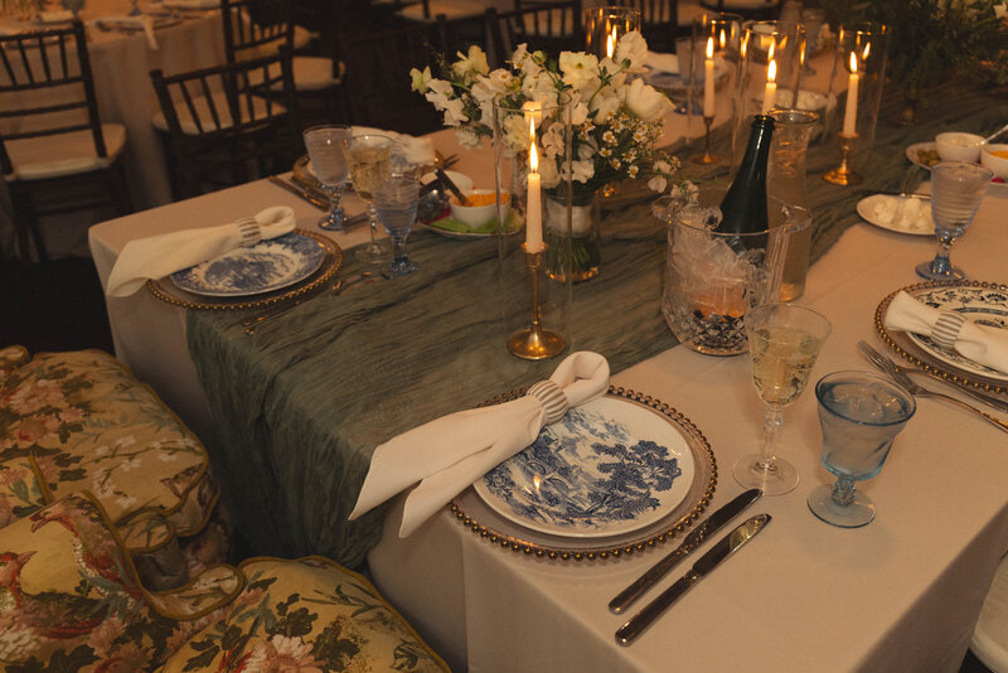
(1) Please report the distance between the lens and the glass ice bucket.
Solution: ~167 cm.
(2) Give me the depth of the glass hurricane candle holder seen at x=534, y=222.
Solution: ~167 cm.
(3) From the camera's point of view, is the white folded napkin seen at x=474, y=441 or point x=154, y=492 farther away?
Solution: Point x=154, y=492.
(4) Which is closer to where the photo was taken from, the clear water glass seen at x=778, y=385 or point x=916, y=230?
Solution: The clear water glass seen at x=778, y=385.
